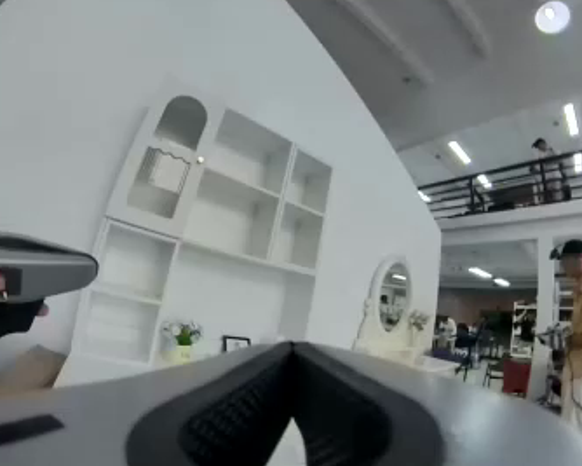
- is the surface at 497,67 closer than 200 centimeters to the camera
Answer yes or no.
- no
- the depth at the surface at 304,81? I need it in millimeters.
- approx. 1719 millimeters
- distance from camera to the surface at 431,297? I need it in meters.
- approx. 2.58 meters
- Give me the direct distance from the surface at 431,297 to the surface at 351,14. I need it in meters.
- approx. 5.37 meters
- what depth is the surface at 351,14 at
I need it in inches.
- approx. 166 inches
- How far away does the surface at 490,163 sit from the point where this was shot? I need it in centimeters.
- approx. 473 centimeters
